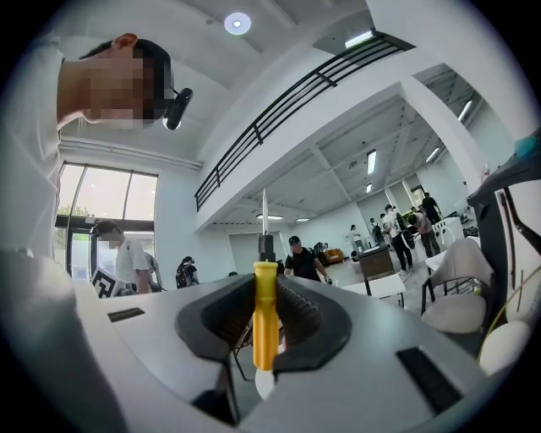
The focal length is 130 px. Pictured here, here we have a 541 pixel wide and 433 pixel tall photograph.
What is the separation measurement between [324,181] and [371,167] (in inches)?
50.06

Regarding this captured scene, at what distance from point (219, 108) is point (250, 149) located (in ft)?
6.837

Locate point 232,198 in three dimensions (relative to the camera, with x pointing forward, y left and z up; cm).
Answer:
(245.9, 69.8, 28.6)

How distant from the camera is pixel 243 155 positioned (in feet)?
8.543

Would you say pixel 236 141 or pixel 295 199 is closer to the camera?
pixel 236 141

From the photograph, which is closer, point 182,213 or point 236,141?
point 236,141

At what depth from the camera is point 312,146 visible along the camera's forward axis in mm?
1727

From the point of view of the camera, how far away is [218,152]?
11.545 ft

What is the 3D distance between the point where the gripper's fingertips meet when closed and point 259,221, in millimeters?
5402

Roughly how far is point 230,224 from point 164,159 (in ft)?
11.248

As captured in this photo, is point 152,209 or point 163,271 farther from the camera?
point 152,209

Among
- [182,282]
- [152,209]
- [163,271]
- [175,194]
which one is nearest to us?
[182,282]

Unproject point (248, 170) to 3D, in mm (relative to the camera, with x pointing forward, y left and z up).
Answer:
(2177, 341, 748)

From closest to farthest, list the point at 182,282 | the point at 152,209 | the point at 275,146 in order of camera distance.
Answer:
the point at 275,146
the point at 182,282
the point at 152,209

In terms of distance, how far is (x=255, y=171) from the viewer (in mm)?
2043

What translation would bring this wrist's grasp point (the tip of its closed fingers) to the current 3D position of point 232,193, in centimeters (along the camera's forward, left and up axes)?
(233.2, 66.9, 43.6)

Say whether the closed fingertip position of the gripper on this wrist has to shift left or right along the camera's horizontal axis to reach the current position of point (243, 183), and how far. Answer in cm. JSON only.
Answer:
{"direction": "left", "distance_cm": 41.3}

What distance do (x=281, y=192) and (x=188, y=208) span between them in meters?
3.169

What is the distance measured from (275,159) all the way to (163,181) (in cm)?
414.9

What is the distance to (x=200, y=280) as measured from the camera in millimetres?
3400

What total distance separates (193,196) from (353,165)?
4.891 m

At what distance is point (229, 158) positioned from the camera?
2.891m

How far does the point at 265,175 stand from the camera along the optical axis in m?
2.027

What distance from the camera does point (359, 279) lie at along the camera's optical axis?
2.955 metres

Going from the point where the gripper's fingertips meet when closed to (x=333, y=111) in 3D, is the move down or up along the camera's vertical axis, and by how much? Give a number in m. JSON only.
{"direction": "up", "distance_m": 1.304}

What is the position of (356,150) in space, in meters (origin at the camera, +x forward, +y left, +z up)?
(2.249, -1.897, 1.339)

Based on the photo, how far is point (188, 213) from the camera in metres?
3.965
